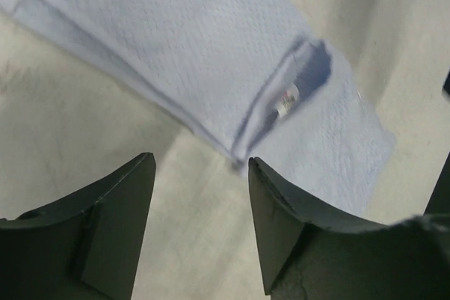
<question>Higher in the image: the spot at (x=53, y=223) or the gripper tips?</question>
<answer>the gripper tips</answer>
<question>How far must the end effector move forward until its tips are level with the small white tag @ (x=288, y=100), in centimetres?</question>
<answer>about 9.0cm</answer>
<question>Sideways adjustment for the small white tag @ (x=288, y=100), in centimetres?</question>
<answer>right: 6.8cm</answer>
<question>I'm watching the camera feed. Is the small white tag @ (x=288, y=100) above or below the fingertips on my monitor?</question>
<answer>above</answer>
